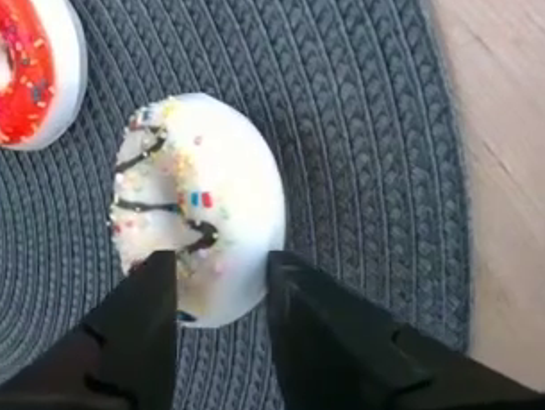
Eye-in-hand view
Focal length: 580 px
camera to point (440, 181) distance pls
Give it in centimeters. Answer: 11.3 centimeters
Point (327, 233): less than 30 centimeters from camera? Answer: yes
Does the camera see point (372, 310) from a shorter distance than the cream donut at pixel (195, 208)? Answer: yes
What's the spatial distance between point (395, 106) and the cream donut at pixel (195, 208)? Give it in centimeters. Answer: 4.3 centimeters
